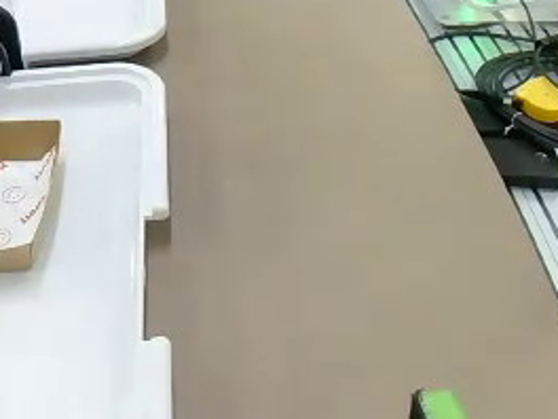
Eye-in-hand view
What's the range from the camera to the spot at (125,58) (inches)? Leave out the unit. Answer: 25.9
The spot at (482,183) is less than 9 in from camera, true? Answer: No
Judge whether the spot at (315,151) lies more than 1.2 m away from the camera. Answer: No
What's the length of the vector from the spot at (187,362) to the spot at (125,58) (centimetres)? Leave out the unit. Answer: 32.9
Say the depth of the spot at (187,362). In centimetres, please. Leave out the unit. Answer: 43.0
